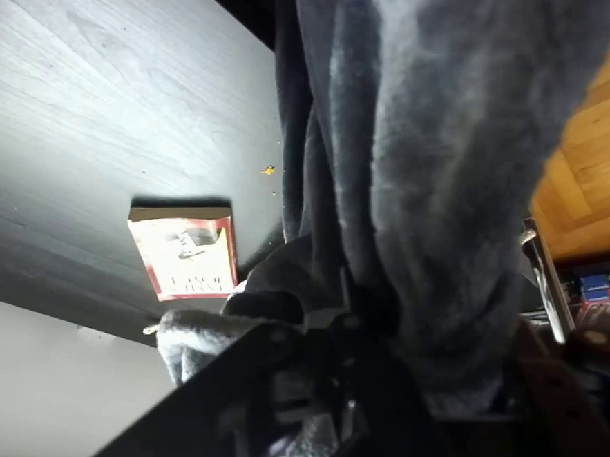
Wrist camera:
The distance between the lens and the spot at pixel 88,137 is 0.448 meters.
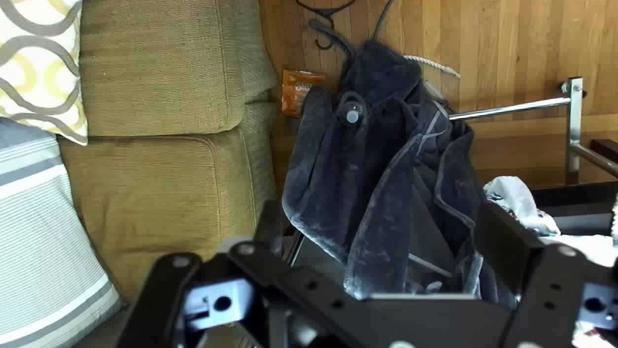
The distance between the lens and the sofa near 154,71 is 0.767 meters.
